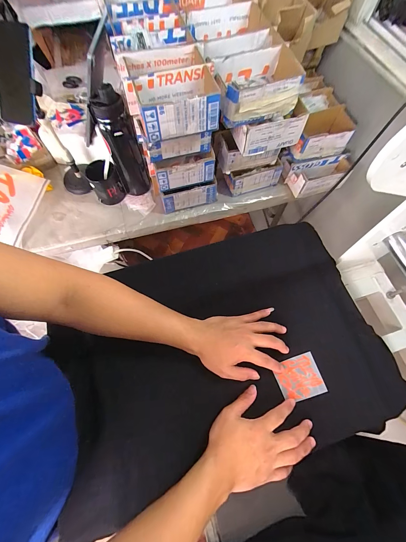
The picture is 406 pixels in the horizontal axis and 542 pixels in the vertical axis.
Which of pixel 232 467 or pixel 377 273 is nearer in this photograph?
pixel 232 467

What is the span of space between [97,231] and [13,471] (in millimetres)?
561

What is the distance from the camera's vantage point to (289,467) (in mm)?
372

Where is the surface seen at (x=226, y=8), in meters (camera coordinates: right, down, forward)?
(0.055, -0.610, 0.571)

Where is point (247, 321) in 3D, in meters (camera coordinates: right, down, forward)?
(0.080, 0.092, 0.444)

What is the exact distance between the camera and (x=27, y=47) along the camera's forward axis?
484 mm

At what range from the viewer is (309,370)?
434mm

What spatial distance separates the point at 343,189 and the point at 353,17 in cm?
41.9

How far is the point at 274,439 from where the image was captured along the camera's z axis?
35.9cm

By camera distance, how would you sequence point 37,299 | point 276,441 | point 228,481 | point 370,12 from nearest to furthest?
point 37,299 → point 228,481 → point 276,441 → point 370,12

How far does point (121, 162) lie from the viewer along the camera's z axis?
0.662 meters

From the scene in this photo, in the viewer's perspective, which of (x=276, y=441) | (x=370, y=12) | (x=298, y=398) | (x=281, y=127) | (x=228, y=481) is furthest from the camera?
(x=370, y=12)

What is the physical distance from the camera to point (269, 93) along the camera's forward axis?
1.600ft

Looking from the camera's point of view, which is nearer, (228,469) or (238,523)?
(228,469)

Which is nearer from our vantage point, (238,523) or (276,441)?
(276,441)

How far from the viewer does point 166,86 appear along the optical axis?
1.627 feet

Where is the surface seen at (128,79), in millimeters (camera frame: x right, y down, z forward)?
(-139, -357, 460)

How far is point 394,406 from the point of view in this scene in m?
0.438

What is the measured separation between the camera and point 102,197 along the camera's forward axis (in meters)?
0.728

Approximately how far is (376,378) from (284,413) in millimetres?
206

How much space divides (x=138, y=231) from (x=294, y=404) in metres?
0.575

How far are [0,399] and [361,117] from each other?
3.280 ft

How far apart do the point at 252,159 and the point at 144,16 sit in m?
0.399
